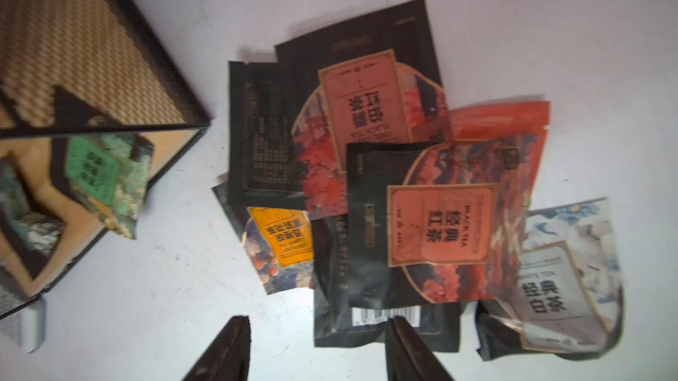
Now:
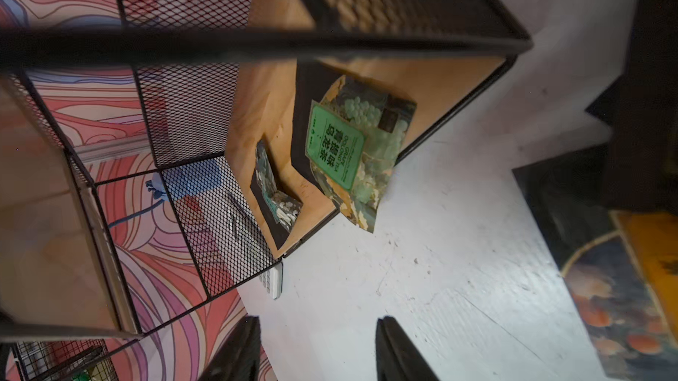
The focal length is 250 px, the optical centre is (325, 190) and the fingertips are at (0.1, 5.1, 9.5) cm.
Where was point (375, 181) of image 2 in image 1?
[132, 198]
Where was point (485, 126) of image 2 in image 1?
[201, 163]
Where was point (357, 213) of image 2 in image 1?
[120, 224]
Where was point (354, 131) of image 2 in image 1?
[111, 158]
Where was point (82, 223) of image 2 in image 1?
out of view
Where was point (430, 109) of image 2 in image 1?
[164, 149]
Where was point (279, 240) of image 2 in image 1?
[35, 270]
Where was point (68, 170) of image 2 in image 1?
out of view
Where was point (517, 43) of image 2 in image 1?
[201, 122]
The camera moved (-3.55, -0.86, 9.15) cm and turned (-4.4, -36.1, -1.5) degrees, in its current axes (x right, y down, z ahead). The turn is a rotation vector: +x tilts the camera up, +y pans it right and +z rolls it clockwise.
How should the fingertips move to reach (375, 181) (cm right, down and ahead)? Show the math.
In image 1: (132, 198)
Lens distortion: small
With the camera's turn undone = (132, 198) rotated by (4.4, 36.1, 1.5) degrees = (318, 176)
Shift in x = 318 - 375 = -57 px
Pixels from centre = 318 - 325 = -7 px
Depth = (focal length × move right - pixels from centre × move ahead) / shift = (250 × (-3.55) - (-7) × 9.15) / (-57) = (-887.5 - (-64.05)) / (-57) = -823.45 / (-57) = 14.4 cm
Right of the camera = (x - centre x) × depth / focal length = (375 - 325) × 14.4 / 250 = 2.9 cm
Down from the camera = (y - centre y) × depth / focal length = (181 - 190) × 14.4 / 250 = -0.5 cm
From the fingertips = (right, down, depth) - fingertips = (2.9, -0.5, 14.4) - (0.1, 5.1, 9.5) = (2.8, -5.6, 4.9) cm
Between the fingers? no
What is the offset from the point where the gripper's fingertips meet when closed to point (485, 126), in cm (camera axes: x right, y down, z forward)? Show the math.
In image 1: (201, 163)
Lens distortion: small
With the camera's turn undone = (201, 163) rotated by (4.4, 36.1, 1.5) degrees = (368, 145)
Shift in x = 368 - 485 = -117 px
Pixels from centre = 368 - 325 = 43 px
Depth = (focal length × move right - pixels from centre × move ahead) / shift = (250 × (-3.55) - 43 × 9.15) / (-117) = (-887.5 - 393.45) / (-117) = -1280.95 / (-117) = 10.9 cm
Right of the camera ≈ 7.0 cm
Down from the camera ≈ -2.6 cm
From the fingertips = (right, down, depth) - fingertips = (7.0, -2.6, 10.9) - (0.1, 5.1, 9.5) = (6.9, -7.7, 1.4) cm
Between the fingers? no
